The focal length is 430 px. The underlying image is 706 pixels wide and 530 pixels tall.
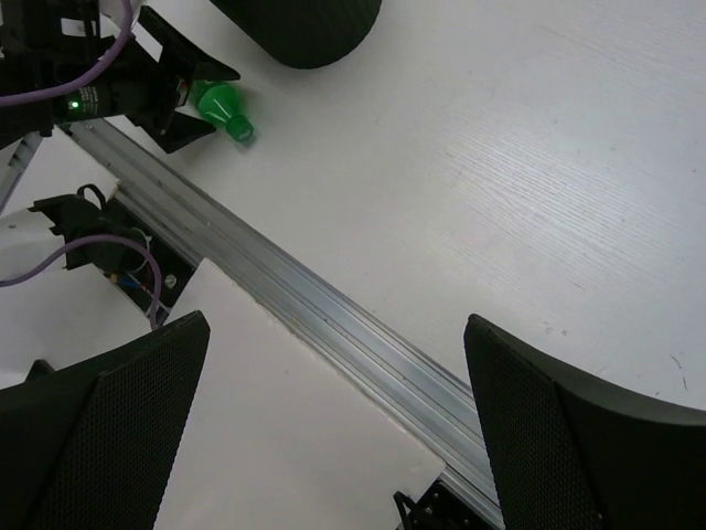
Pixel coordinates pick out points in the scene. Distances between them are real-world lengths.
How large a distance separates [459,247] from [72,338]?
1.991 ft

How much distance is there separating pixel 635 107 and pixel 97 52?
1.784 feet

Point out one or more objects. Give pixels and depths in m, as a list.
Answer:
- green bottle (221,105): 0.555 m

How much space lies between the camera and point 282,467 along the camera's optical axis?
54.0cm

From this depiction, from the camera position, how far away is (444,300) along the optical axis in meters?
0.497

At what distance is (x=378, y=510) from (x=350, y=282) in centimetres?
26.9

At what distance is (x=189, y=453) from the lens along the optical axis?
587 mm

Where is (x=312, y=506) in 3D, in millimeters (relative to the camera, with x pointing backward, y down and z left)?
(-524, 286, 50)

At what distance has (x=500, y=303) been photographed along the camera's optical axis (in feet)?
1.564

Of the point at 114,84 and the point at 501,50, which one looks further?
the point at 501,50

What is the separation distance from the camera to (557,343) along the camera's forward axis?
1.491 ft

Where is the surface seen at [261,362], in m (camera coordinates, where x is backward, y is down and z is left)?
(-0.560, 0.118, 0.118)

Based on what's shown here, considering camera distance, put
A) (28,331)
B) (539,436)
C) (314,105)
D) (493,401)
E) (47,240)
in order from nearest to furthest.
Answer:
(539,436), (493,401), (47,240), (314,105), (28,331)

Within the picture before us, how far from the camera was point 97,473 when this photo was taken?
8.5 cm

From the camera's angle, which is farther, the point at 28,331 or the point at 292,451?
the point at 28,331

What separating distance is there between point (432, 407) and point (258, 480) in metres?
0.246

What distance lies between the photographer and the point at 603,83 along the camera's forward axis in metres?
0.459

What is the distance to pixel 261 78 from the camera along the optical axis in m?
0.599
